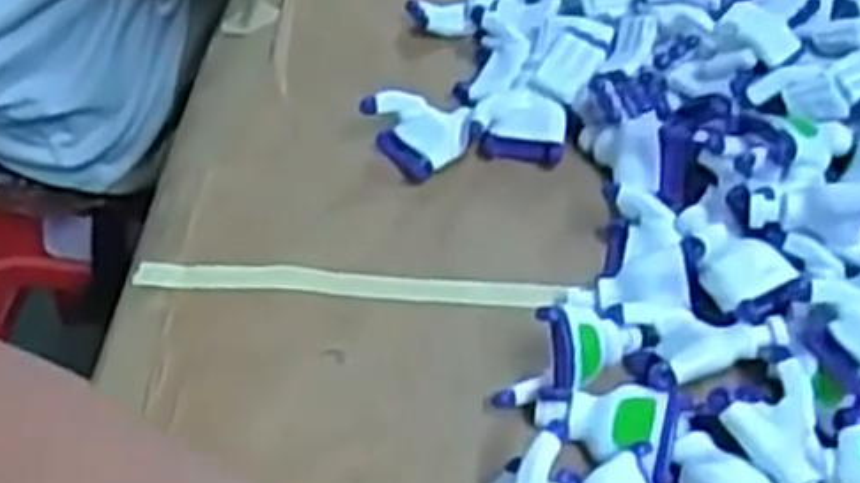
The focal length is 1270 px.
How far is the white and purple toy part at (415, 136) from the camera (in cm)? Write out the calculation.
Endpoints: (361, 111), (469, 111)
Physical size: about 3.7 cm
Apparent size = 469 - 361 = 108 px
Depth = focal length * physical size / apparent size = 1270 * 3.7 / 108 = 43.5 cm
